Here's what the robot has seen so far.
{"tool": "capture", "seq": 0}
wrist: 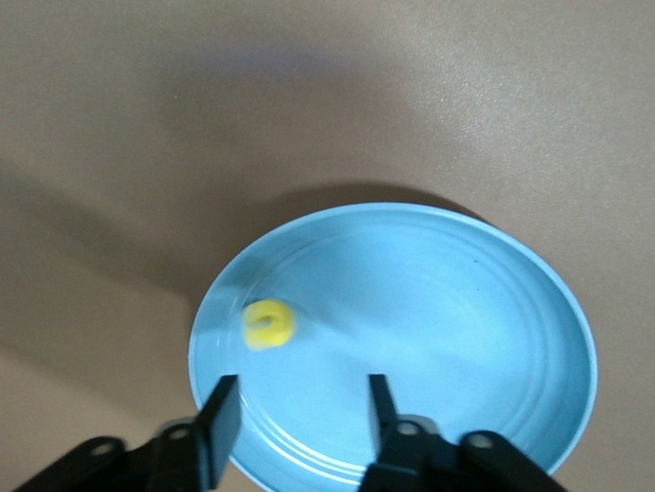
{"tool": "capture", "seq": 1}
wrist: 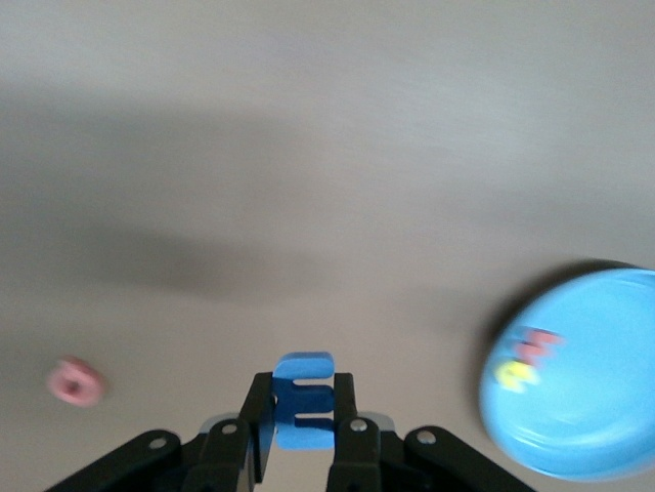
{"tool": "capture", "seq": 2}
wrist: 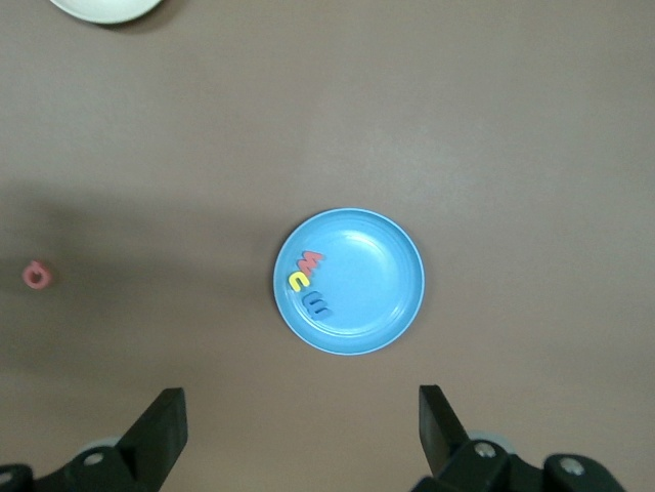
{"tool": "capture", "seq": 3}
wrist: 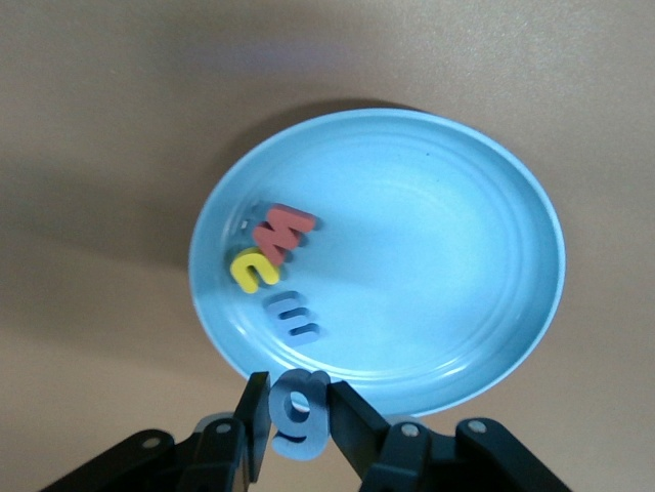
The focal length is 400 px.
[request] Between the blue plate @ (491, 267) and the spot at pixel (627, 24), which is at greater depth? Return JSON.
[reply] {"result": "blue plate @ (491, 267)"}
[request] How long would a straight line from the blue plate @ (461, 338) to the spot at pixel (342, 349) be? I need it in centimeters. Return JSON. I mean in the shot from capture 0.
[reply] {"result_cm": 6.1}
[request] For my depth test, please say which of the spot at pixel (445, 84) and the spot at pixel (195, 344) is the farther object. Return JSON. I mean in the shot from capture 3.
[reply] {"result": "spot at pixel (195, 344)"}
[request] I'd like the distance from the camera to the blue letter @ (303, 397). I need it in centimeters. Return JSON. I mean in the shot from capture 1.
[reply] {"result_cm": 15.3}
